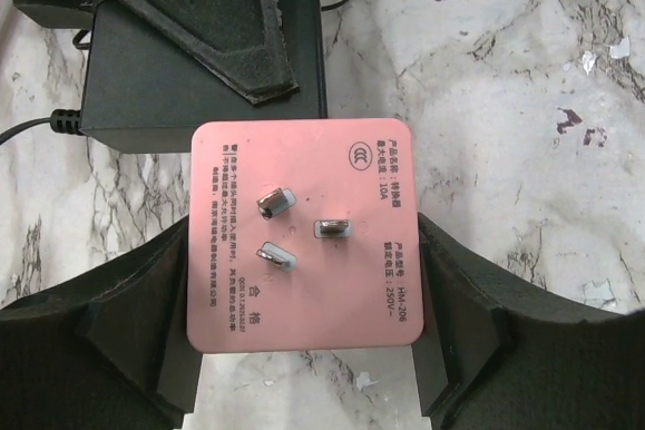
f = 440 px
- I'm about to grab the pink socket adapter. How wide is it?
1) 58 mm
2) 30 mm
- 1)
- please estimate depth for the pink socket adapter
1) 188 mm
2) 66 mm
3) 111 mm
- 3)
